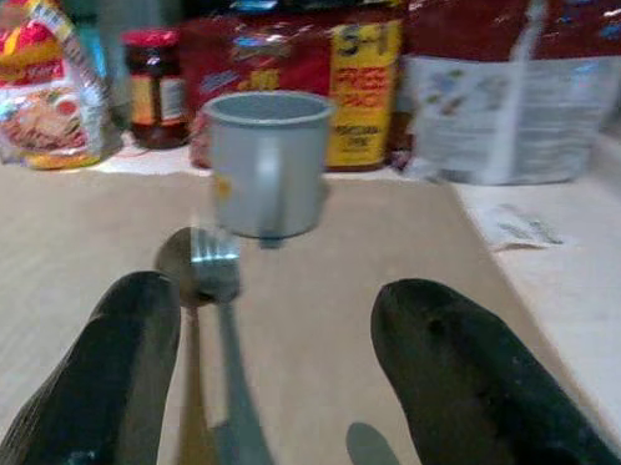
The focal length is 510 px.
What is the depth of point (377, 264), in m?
0.298
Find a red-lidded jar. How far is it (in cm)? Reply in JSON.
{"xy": [152, 49], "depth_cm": 45.8}
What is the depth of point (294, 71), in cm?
40.2
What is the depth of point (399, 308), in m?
0.094
